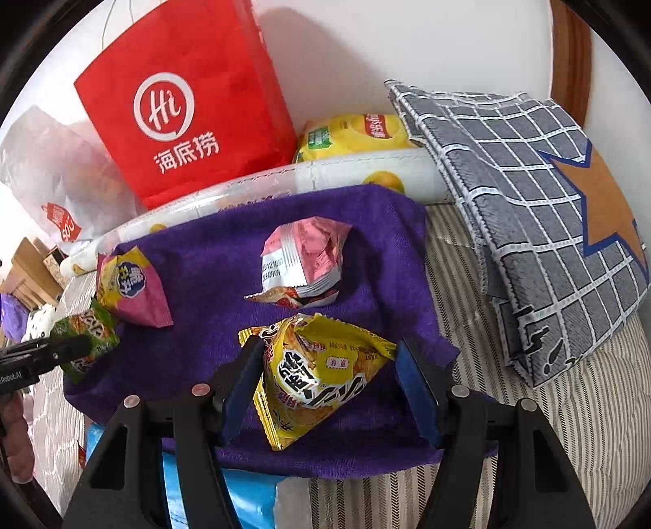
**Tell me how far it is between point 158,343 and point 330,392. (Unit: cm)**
17.8cm

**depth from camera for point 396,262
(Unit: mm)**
156mm

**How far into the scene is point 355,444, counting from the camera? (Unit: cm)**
10.8cm

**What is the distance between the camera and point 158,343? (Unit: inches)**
7.1in

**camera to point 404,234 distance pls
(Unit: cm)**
16.7cm

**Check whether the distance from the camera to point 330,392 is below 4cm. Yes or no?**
no

